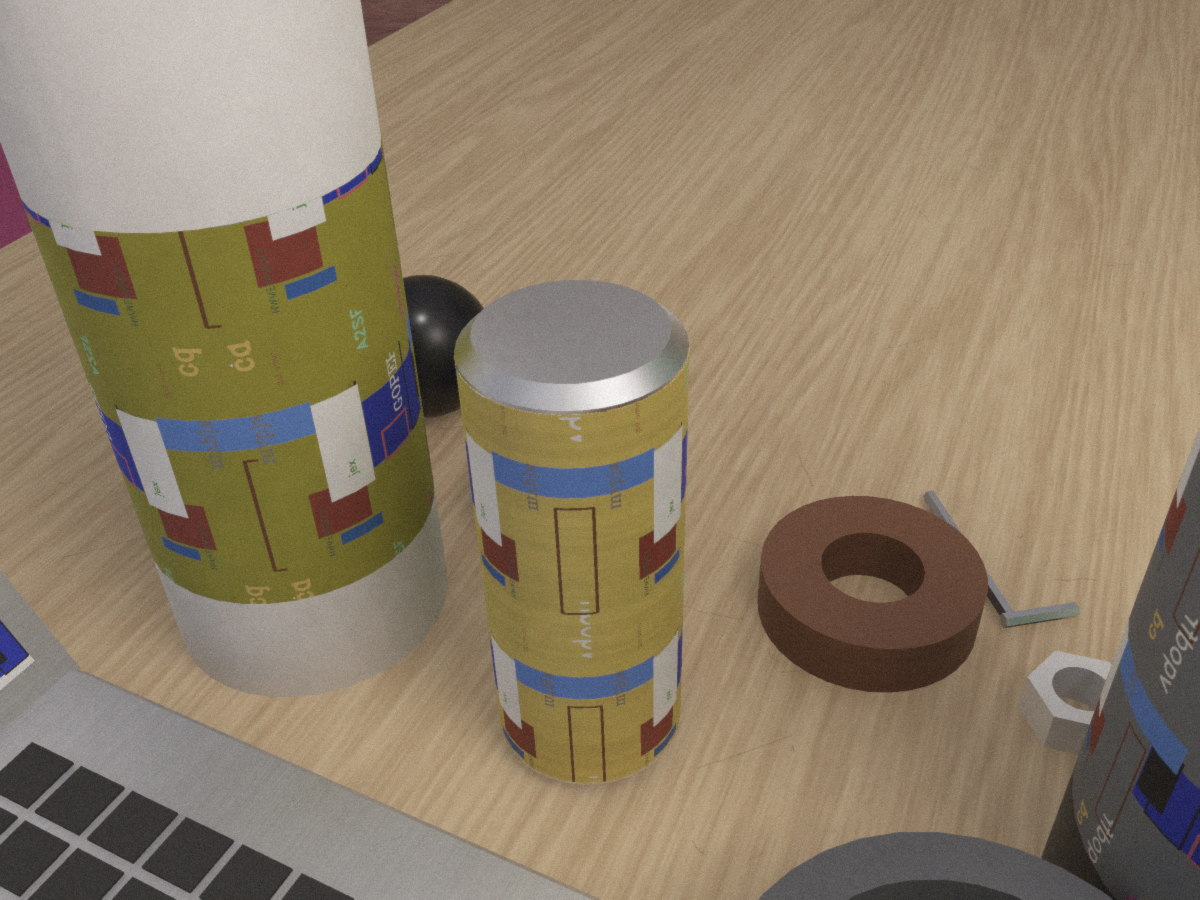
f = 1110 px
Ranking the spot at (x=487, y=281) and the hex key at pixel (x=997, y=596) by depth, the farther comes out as the spot at (x=487, y=281).
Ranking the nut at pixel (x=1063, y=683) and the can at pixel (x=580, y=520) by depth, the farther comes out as the nut.
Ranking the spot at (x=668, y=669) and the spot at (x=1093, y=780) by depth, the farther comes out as the spot at (x=668, y=669).
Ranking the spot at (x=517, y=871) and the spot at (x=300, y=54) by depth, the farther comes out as the spot at (x=517, y=871).
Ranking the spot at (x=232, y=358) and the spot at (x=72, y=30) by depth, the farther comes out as the spot at (x=232, y=358).
